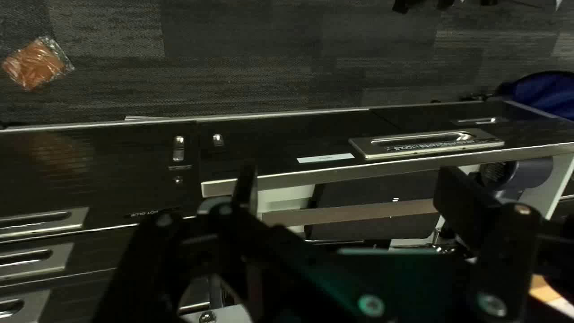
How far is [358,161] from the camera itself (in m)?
0.391

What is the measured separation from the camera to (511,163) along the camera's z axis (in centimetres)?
51.0

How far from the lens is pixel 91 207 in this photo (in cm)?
58.2

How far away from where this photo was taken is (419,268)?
3.51 inches

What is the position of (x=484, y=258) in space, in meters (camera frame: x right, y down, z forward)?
(0.050, 0.024, 0.083)

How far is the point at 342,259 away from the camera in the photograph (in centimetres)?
8.5

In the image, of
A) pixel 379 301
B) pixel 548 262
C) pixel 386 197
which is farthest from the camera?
pixel 386 197

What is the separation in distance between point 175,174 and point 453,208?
0.634 metres

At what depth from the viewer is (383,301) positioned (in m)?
0.067

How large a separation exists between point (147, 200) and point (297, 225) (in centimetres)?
30.4

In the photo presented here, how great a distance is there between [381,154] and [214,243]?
1.071 feet

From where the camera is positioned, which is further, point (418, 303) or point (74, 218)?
point (74, 218)

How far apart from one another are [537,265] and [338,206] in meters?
0.351

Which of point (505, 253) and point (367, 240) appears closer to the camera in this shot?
point (505, 253)

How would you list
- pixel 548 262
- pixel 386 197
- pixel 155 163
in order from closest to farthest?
pixel 548 262 → pixel 386 197 → pixel 155 163

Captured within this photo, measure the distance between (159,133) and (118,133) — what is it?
0.365ft

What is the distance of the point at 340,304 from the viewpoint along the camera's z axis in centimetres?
6.8

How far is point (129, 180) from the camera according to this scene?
671mm

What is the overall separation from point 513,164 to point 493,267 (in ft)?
1.718

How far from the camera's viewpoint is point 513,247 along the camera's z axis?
8.9 cm

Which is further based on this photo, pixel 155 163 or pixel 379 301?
pixel 155 163

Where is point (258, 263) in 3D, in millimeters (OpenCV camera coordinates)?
(-9, 28, 92)

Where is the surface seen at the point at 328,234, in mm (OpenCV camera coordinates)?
(60, 107, 491)
